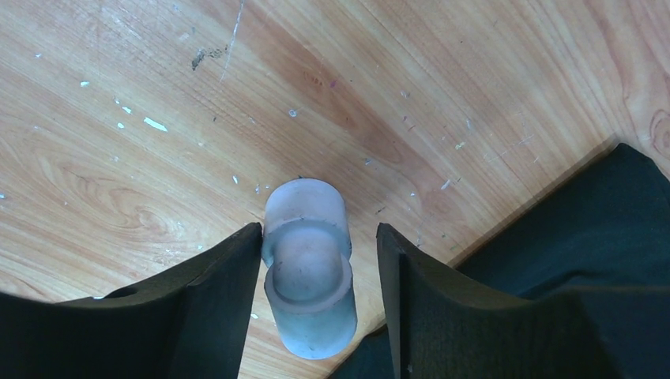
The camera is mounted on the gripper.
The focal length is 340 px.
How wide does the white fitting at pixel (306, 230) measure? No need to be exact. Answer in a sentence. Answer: It measures about 3 cm.
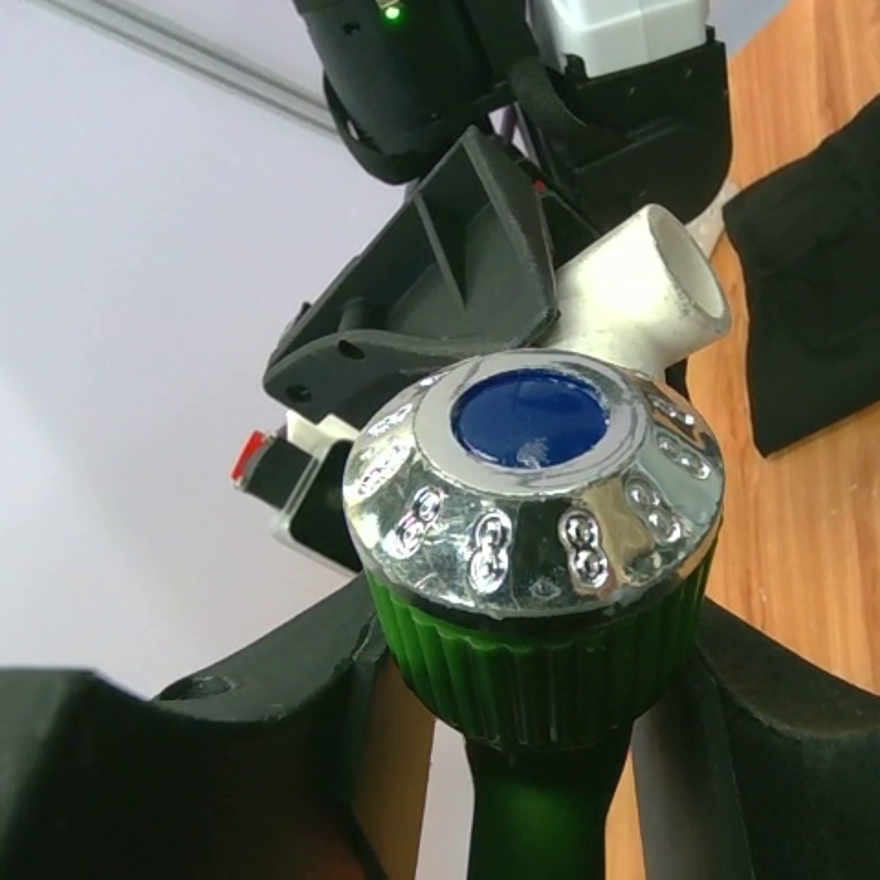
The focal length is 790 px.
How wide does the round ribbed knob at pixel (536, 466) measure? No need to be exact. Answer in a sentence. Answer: It measures about 4 cm.
